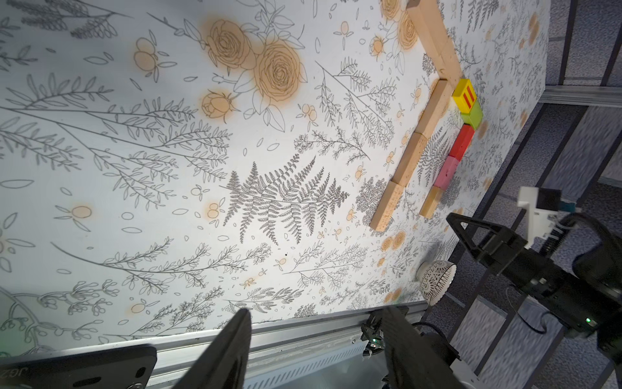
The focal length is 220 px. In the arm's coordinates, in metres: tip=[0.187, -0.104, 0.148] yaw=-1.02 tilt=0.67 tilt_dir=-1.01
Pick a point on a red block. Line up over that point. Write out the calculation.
Red block: pixel (463, 141)
Spot straight below the gripper: (219, 198)
Gap right in the image ≈ 0.432 m
Gap up in the image ≈ -0.013 m, after correcting for the viewing angle (in raw pixels, the point is above the landing spot)
Image right, in the arm's axes = (cos(yaw), sin(yaw)) = (cos(-1.02), sin(-1.02)) = (0.523, -0.852)
Image up, in the arm's axes = (-sin(yaw), cos(yaw)) = (0.852, 0.523)
Move = gap right × image right + gap up × image up = 0.432 × (0.523, -0.852) + (-0.013) × (0.852, 0.523) = (0.215, -0.375) m
New position = tip + move = (0.187, -0.104) + (0.215, -0.375) = (0.402, -0.479) m
Length of the move = √(0.215² + (-0.375)²) = 0.432 m
Lined up before moving (within 0.02 m)? 0.432 ≥ 0.02, so no
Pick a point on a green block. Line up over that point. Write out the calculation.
Green block: pixel (471, 118)
Spot straight below the gripper: (219, 198)
Gap right in the image ≈ 0.435 m
Gap up in the image ≈ 0.025 m
Image right, in the arm's axes = (cos(yaw), sin(yaw)) = (cos(-1.02), sin(-1.02)) = (0.523, -0.852)
Image up, in the arm's axes = (-sin(yaw), cos(yaw)) = (0.852, 0.523)
Move = gap right × image right + gap up × image up = 0.435 × (0.523, -0.852) + 0.025 × (0.852, 0.523) = (0.249, -0.358) m
New position = tip + move = (0.187, -0.104) + (0.249, -0.358) = (0.436, -0.462) m
Length of the move = √(0.249² + (-0.358)²) = 0.436 m
Lined up before moving (within 0.02 m)? 0.436 ≥ 0.02, so no
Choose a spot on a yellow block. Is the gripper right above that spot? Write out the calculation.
Yellow block: pixel (465, 96)
Spot straight below the gripper: (219, 198)
Gap right in the image ≈ 0.384 m
Gap up in the image ≈ 0.061 m
Image right, in the arm's axes = (cos(yaw), sin(yaw)) = (cos(-1.02), sin(-1.02)) = (0.523, -0.852)
Image up, in the arm's axes = (-sin(yaw), cos(yaw)) = (0.852, 0.523)
Move = gap right × image right + gap up × image up = 0.384 × (0.523, -0.852) + 0.061 × (0.852, 0.523) = (0.253, -0.295) m
New position = tip + move = (0.187, -0.104) + (0.253, -0.295) = (0.440, -0.399) m
Length of the move = √(0.253² + (-0.295)²) = 0.389 m
Lined up (within 0.02 m)? 0.389 ≥ 0.02, so no
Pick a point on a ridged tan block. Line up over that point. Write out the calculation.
Ridged tan block: pixel (394, 191)
Spot straight below the gripper: (219, 198)
Gap right in the image ≈ 0.237 m
Gap up in the image ≈ -0.056 m, after correcting for the viewing angle (in raw pixels, the point is above the landing spot)
Image right, in the arm's axes = (cos(yaw), sin(yaw)) = (cos(-1.02), sin(-1.02)) = (0.523, -0.852)
Image up, in the arm's axes = (-sin(yaw), cos(yaw)) = (0.852, 0.523)
Move = gap right × image right + gap up × image up = 0.237 × (0.523, -0.852) + (-0.056) × (0.852, 0.523) = (0.076, -0.231) m
New position = tip + move = (0.187, -0.104) + (0.076, -0.231) = (0.263, -0.335) m
Length of the move = √(0.076² + (-0.231)²) = 0.243 m
Lined up before moving (within 0.02 m)? 0.243 ≥ 0.02, so no
